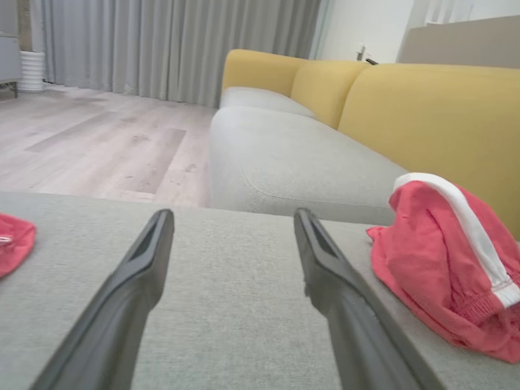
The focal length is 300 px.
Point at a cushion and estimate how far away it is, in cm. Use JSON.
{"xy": [288, 165], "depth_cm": 71.9}
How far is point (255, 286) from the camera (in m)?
0.278
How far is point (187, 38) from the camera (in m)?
3.323
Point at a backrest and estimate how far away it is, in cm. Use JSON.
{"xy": [514, 131], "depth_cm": 66.7}
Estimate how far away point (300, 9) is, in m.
3.265
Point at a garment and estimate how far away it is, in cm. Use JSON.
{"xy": [483, 294], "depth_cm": 23.0}
